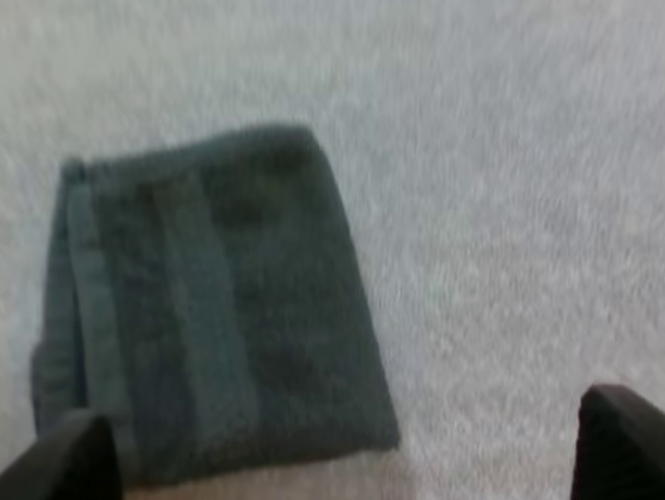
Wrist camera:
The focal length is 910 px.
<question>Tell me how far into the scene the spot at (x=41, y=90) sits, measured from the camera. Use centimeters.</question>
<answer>45 cm, roughly.</answer>
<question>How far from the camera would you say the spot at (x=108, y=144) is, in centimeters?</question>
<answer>Close to 44 cm.</answer>
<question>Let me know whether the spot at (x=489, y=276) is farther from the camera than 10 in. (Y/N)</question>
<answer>Y.</answer>
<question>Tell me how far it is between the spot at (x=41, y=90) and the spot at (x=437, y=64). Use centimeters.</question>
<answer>Just about 20 cm.</answer>
